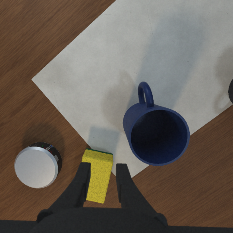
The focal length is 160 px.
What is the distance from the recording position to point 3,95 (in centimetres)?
29.7

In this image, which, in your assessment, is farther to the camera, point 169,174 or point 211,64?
point 169,174

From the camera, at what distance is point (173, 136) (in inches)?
10.27

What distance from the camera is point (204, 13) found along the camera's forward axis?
0.947 feet

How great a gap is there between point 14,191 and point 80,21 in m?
0.372

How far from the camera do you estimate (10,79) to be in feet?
0.960

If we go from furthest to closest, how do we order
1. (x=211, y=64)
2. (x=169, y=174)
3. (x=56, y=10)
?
1. (x=169, y=174)
2. (x=211, y=64)
3. (x=56, y=10)

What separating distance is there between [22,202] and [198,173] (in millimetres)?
381

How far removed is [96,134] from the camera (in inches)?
12.42

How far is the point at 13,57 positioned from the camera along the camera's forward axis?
11.28 inches

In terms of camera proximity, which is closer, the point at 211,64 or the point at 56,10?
the point at 56,10

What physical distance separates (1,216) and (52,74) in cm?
33.8

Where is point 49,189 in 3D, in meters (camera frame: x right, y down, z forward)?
(-0.145, 0.157, 0.332)

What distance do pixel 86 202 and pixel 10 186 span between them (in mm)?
170

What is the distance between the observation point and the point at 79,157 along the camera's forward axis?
1.060 feet

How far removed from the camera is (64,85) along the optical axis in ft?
0.977

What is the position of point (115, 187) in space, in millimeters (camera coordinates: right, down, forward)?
(-3, 149, 336)
